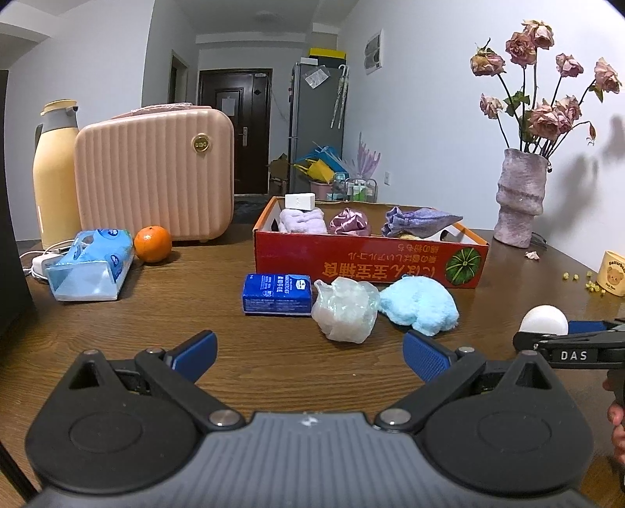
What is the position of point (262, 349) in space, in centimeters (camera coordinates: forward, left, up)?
(25.4, 4.4, -8.0)

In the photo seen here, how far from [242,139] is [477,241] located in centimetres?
448.7

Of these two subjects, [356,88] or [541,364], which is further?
[356,88]

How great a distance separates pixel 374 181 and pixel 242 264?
1827 millimetres

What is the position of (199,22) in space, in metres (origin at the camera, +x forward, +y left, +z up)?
(2.720, 1.492, 3.198)

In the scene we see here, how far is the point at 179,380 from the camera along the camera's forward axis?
73 millimetres

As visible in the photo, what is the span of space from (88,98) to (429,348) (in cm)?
309.8

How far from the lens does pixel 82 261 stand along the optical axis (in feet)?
0.885

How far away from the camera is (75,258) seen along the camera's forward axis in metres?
0.274

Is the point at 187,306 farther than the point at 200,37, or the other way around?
the point at 200,37

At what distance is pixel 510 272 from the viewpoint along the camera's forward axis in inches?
17.73

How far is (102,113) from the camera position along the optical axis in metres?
1.892

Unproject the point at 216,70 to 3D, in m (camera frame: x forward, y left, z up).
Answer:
(3.686, 1.466, 2.964)

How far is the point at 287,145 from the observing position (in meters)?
4.401

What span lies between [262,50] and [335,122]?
2253mm

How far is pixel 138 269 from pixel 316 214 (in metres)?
0.275

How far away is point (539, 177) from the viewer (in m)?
0.509

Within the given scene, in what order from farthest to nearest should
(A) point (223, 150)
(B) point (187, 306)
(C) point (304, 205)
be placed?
(A) point (223, 150), (C) point (304, 205), (B) point (187, 306)

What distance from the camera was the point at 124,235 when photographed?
14.46 inches

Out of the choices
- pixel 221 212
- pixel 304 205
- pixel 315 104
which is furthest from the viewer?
pixel 315 104

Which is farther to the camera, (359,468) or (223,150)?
(223,150)

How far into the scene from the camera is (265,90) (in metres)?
3.971

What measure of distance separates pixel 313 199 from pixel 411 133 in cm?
140.4
